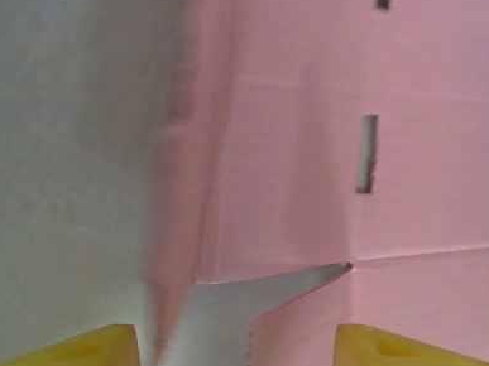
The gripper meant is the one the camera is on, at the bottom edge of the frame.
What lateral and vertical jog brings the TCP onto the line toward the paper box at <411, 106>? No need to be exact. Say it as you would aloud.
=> Five centimetres to the right and three centimetres up
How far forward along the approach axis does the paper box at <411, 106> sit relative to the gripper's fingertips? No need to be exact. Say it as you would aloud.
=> Six centimetres
